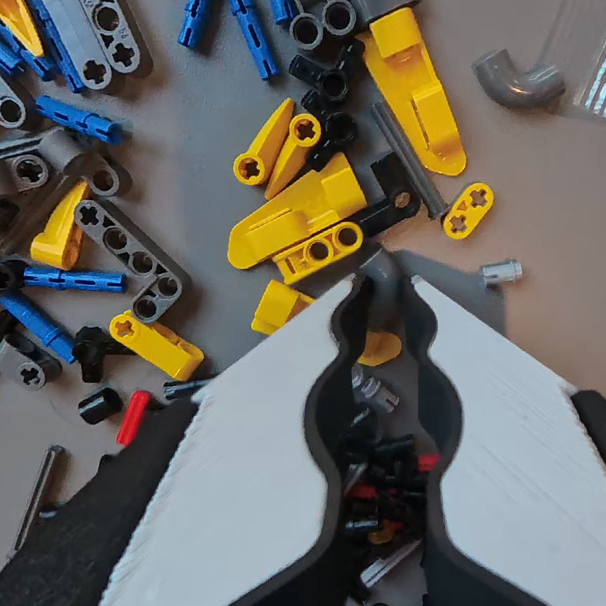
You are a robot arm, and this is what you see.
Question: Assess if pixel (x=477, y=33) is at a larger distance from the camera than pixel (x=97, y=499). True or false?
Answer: True.

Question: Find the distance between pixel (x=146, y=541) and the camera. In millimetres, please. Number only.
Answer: 74

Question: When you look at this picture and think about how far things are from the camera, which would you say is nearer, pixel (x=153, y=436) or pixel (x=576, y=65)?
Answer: pixel (x=153, y=436)

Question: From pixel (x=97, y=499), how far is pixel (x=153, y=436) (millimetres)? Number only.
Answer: 13

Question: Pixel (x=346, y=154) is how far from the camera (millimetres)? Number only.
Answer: 149

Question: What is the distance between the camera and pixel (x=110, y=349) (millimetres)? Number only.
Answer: 161

